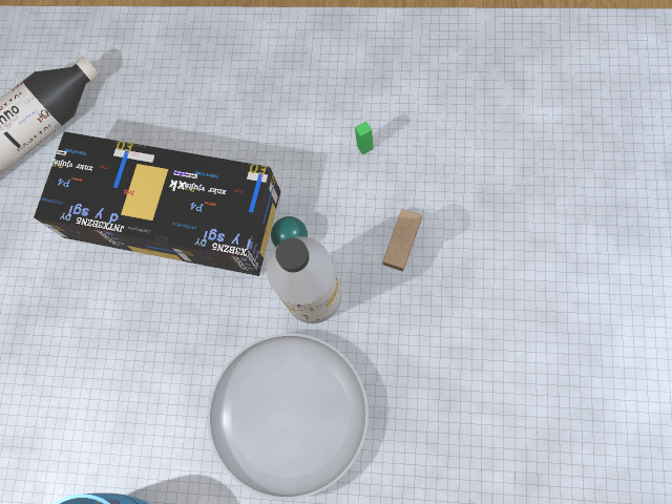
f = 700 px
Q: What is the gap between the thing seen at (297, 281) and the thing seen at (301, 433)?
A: 0.7 inches.
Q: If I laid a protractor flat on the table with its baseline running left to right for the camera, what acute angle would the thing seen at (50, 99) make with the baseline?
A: 41 degrees.
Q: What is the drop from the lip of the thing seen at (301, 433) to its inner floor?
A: 0.8 inches.
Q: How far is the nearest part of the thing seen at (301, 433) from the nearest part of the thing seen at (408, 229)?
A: 4.4 inches.
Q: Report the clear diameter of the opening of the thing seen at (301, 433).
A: 6.6 inches.
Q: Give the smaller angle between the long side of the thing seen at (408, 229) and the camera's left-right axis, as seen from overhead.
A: 70 degrees.
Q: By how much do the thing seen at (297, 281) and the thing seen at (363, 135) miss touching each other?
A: 5.9 inches.
